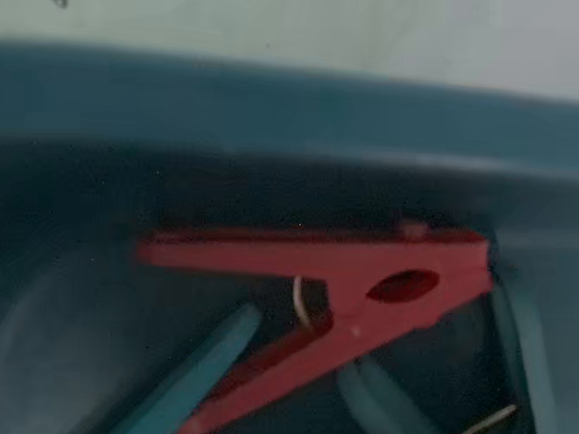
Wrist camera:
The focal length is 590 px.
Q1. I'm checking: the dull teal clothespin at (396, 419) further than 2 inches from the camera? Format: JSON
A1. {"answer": true}

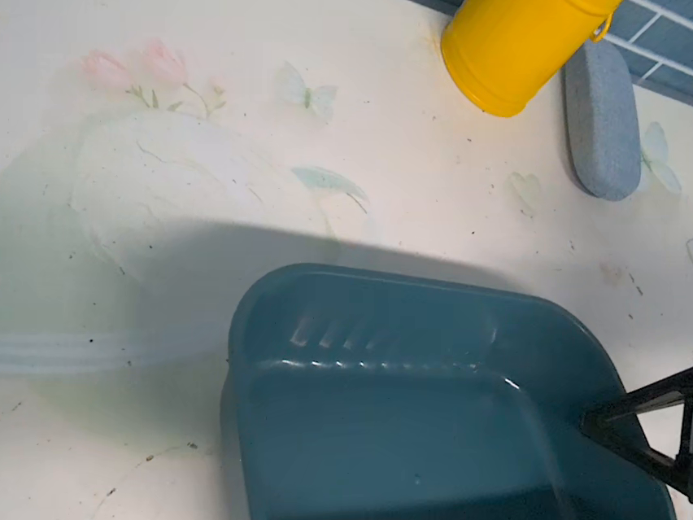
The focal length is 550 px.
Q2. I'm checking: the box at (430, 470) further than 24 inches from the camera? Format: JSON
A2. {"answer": false}

